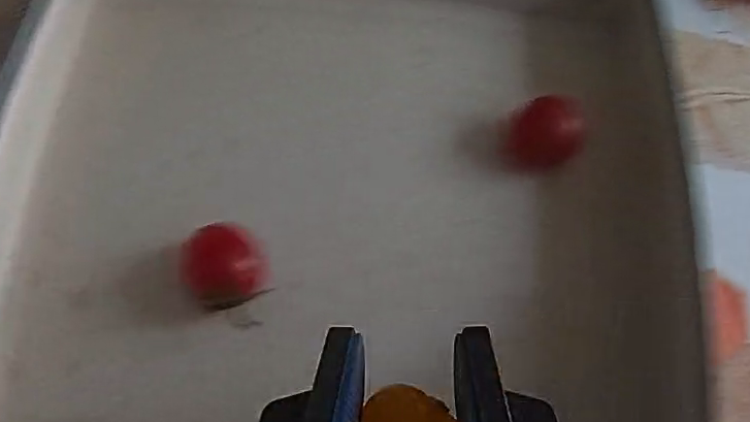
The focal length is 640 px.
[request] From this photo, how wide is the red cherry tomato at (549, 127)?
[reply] ~1.0 in
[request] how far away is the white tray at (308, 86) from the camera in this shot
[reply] ~8.3 in
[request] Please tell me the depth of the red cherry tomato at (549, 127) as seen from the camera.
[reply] ~7.6 in
